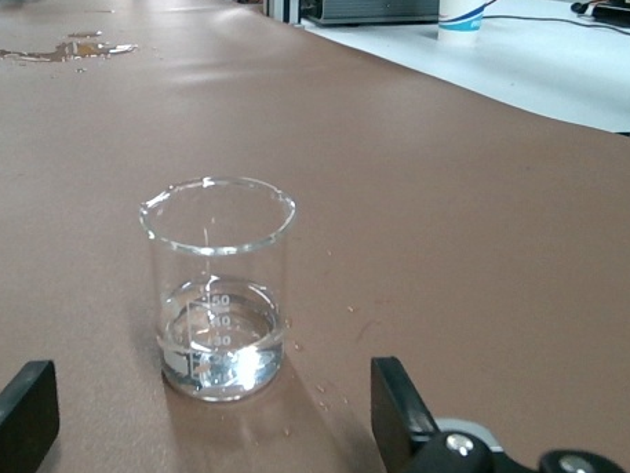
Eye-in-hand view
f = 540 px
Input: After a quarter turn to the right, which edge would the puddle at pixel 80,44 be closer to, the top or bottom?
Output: top
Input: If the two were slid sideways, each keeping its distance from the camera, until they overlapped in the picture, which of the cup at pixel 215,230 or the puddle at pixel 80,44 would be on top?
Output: the cup
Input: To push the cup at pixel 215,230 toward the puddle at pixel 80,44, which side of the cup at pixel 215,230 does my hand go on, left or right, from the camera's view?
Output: right
